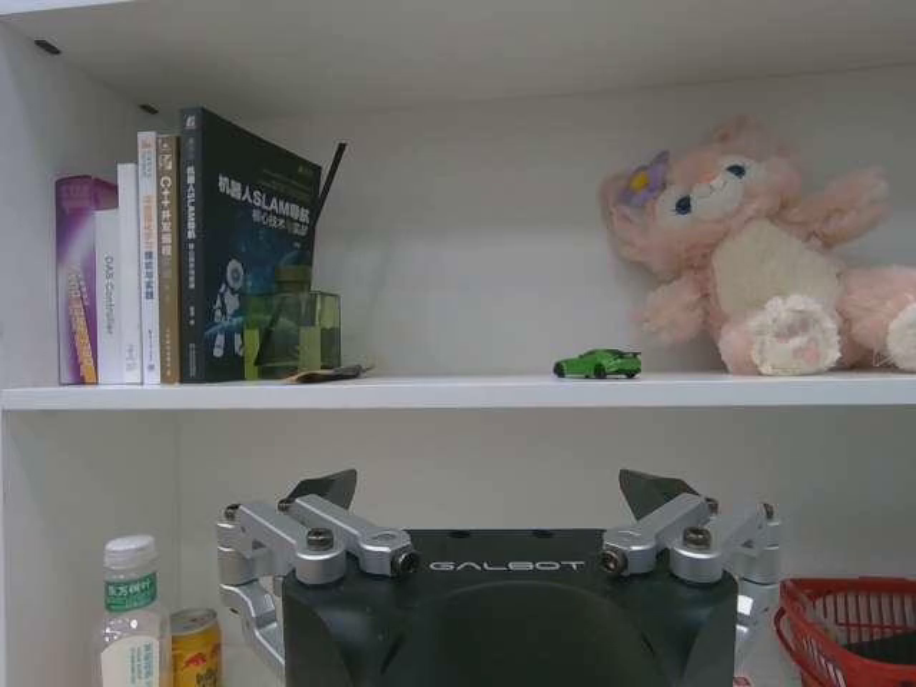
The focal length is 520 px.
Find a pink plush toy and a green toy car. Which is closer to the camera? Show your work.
Pink plush toy: pixel (752, 258), depth ~ 51.5 cm
Green toy car: pixel (597, 364), depth ~ 44.8 cm
Depths: 44.8 < 51.5
Closer to the camera: green toy car
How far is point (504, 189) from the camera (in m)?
0.65
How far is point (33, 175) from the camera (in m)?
0.52
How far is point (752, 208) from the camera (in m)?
0.52
